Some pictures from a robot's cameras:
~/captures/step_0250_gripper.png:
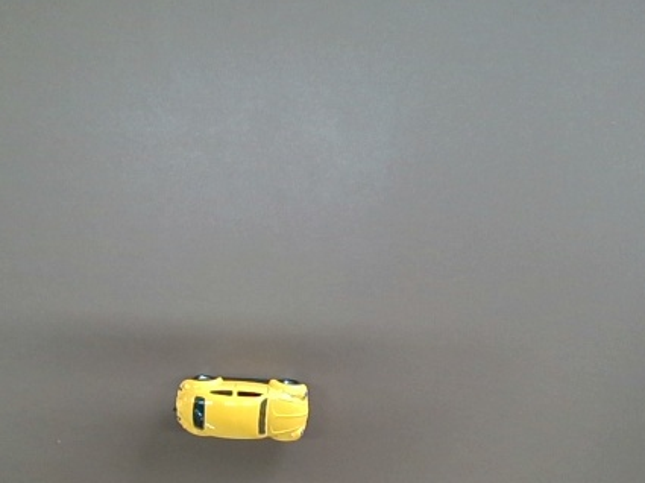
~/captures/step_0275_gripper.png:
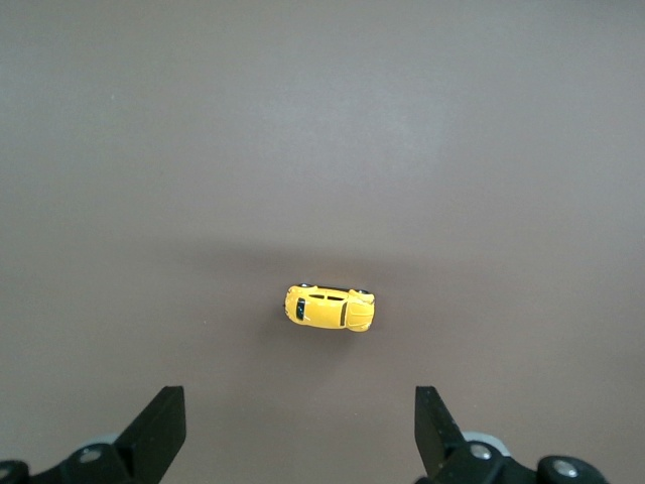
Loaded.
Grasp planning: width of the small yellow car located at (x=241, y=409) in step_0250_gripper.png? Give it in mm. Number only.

47

